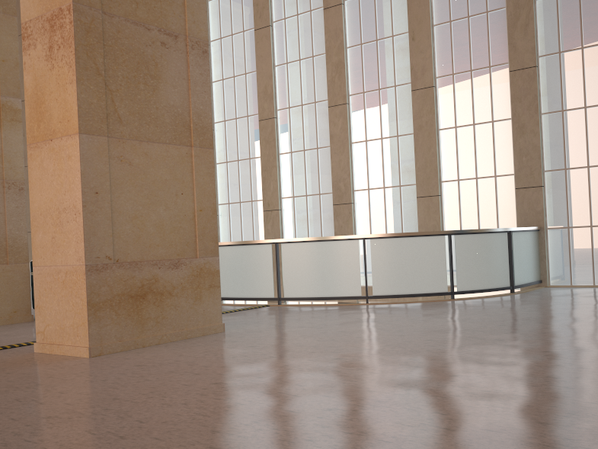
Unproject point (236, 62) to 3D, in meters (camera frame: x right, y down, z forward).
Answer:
(-2.49, -6.44, 27.06)

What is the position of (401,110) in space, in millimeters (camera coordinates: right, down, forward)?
(3409, -3787, 22637)

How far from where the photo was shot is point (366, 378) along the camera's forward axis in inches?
311

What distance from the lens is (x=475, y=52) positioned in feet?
69.1

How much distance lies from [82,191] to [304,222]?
14928mm

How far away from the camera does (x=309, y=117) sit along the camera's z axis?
81.7 ft

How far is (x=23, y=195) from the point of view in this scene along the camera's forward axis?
16.9m

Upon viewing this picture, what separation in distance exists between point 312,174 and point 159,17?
1317cm

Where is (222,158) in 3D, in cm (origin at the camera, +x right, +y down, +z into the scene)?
(-311, -270, 2755)

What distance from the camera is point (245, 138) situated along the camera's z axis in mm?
26796

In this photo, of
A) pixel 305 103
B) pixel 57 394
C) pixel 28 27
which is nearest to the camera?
pixel 57 394

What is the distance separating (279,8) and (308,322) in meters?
15.7

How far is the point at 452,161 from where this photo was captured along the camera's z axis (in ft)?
70.6

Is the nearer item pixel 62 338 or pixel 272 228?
pixel 62 338

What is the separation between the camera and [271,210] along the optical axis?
84.8ft

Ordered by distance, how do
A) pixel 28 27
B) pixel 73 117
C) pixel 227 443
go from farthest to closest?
pixel 28 27
pixel 73 117
pixel 227 443

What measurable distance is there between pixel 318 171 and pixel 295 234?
99.9 inches

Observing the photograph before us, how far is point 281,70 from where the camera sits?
25.7 metres

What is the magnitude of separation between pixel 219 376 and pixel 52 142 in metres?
5.16

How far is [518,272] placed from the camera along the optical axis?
18278 mm

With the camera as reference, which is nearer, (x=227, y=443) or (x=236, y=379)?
(x=227, y=443)

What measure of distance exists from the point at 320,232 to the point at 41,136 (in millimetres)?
14451

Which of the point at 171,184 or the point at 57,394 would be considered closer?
the point at 57,394
